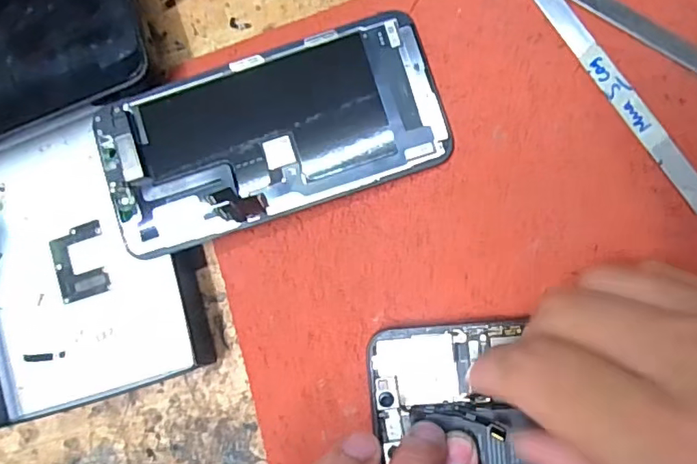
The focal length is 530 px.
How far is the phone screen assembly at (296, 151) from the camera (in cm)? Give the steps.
Endpoints: (107, 189), (434, 80)
True size ≈ 14.2 cm
Size in the image = sqrt((434 - 107)^2 + (189 - 80)^2) = 345 px
Depth = focal length * true size / size in the image = 530 * 14.2 / 345 = 21.8 cm
